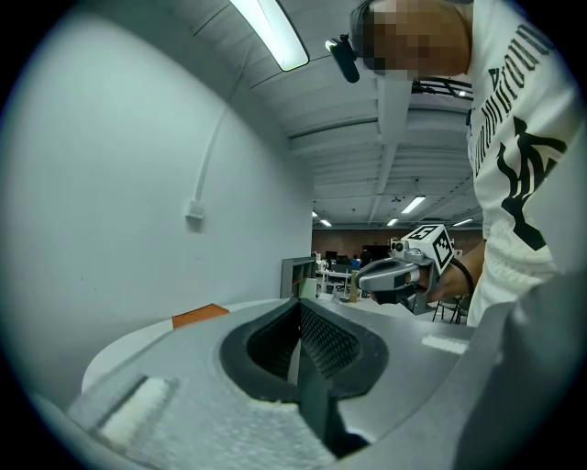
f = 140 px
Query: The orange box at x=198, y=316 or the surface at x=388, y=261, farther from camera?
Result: The orange box at x=198, y=316 is the more distant one.
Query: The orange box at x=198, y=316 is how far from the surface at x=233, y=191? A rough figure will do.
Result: The distance is about 81 centimeters.
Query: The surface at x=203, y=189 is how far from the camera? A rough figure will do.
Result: The depth is 72 centimeters.
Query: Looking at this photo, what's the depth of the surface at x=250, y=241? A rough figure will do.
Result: Close to 111 centimeters.
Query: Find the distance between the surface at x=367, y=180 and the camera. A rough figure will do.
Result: That's 259 centimeters.
